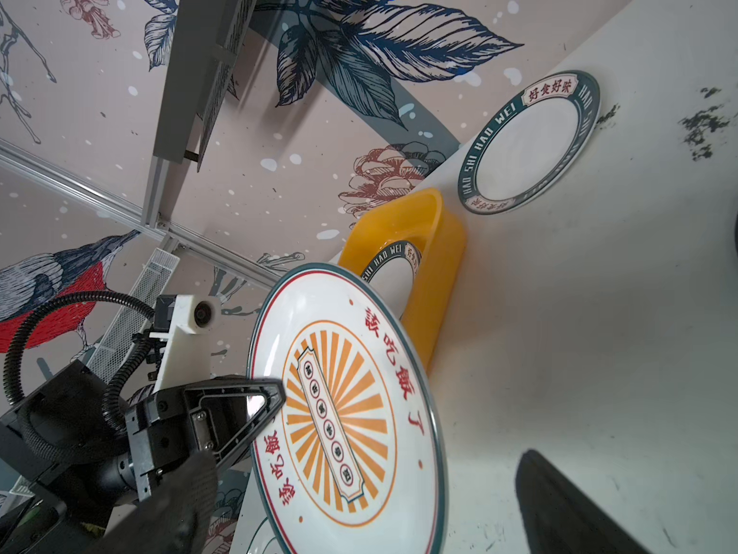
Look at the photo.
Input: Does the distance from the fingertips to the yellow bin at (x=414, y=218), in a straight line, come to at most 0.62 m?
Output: yes
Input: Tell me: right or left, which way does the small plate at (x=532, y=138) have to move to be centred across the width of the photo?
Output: left
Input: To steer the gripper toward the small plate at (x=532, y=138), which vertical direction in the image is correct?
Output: up
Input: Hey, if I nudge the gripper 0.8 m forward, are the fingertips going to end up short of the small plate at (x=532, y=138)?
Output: no
